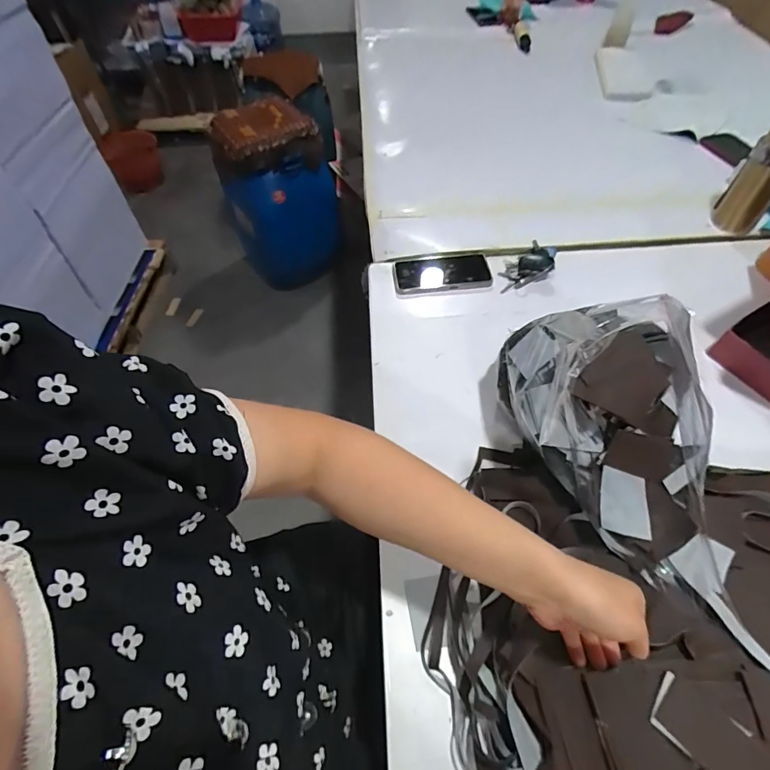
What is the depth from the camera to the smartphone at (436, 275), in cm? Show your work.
Opposite edges: (393, 278), (489, 269)
Physical span parallel to the image plane ≈ 16.8 cm
Span in pixels = √((489 − 393)² + (278 − 269)²) = 96 px
Focal length ≈ 440 px
Depth = focal length × physical span ÷ span in pixels = 440 × 16.8 ÷ 96 = 77.0 cm
